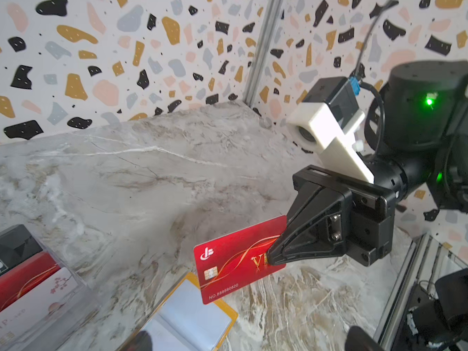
Relative to the white floral VIP card at pixel (14,320), is the camera's pointing error a leftward one?

no

Is the claim 'the white floral VIP card at pixel (14,320) is not on the left side of the photo' correct?

no

